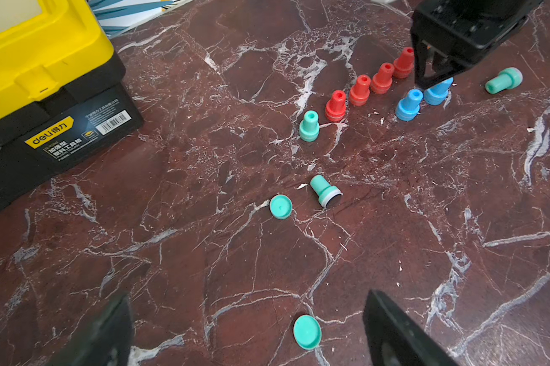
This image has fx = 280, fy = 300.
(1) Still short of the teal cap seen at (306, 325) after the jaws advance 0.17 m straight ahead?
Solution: nope
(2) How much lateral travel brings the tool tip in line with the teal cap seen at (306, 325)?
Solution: 0.058 m to the right
